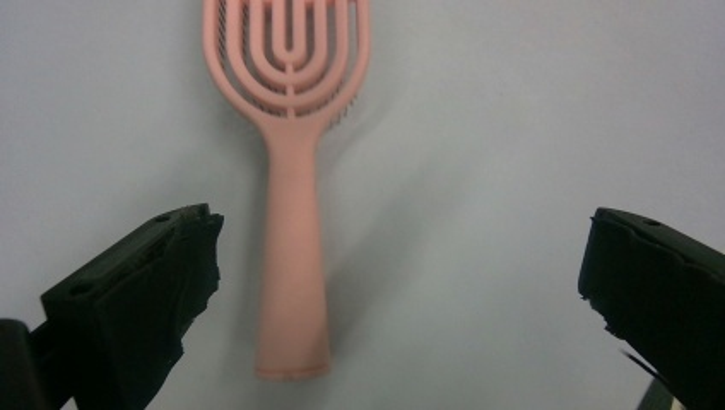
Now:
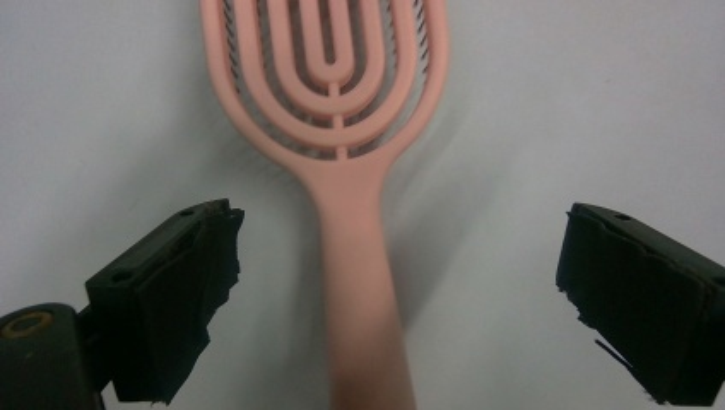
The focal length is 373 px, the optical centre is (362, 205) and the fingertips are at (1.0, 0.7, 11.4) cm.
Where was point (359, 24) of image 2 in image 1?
[313, 28]
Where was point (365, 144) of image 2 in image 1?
[308, 109]
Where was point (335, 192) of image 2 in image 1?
[283, 140]
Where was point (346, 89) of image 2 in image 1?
[298, 69]
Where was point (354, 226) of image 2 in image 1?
[293, 164]
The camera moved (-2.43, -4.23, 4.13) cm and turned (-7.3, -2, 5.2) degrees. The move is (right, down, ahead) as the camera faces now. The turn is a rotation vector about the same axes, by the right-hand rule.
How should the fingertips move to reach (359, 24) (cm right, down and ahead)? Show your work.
In image 1: (313, 28)
Lens distortion: small
Without the rotation = (313, 28) rotated by (7.3, 2, -5.2) degrees = (304, -28)
Shift in x = 304 - 359 = -55 px
Pixels from centre = 304 - 362 = -58 px
Depth = (focal length · move right - pixels from centre · move ahead) / shift = (373 · (-2.43) - (-58) · 4.13) / (-55) = (-906.39 - (-239.54)) / (-55) = -666.85 / (-55) = 12.1 cm
Right of the camera = (x - centre x) · depth / focal length = (359 - 362) · 12.1 / 373 = -0.1 cm
Down from the camera = (y - centre y) · depth / focal length = (24 - 205) · 12.1 / 373 = -5.9 cm
Offset = (right, down, depth) - fingertips = (-0.1, -5.9, 12.1) - (1.0, 0.7, 11.4) = (-1.1, -6.6, 0.7) cm
Would closing now pinch that exact spot? no
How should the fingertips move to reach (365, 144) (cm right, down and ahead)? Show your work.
In image 1: (308, 109)
Lens distortion: small
Without the rotation = (308, 109) rotated by (7.3, 2, -5.2) degrees = (308, 62)
Shift in y = 62 - 144 = -82 px
Pixels from centre = 62 - 205 = -143 px
Depth = (focal length · move down - pixels from centre · move ahead) / shift = (373 · (-4.23) - (-143) · 4.13) / (-82) = (-1577.79 - (-590.59)) / (-82) = -987.2 / (-82) = 12.0 cm
Right of the camera = (x - centre x) · depth / focal length = (365 - 362) · 12.0 / 373 = 0.1 cm
Down from the camera = (y - centre y) · depth / focal length = (144 - 205) · 12.0 / 373 = -2.0 cm
Offset = (right, down, depth) - fingertips = (0.1, -2.0, 12.0) - (1.0, 0.7, 11.4) = (-0.9, -2.7, 0.6) cm
Would closing now pinch that exact spot? no
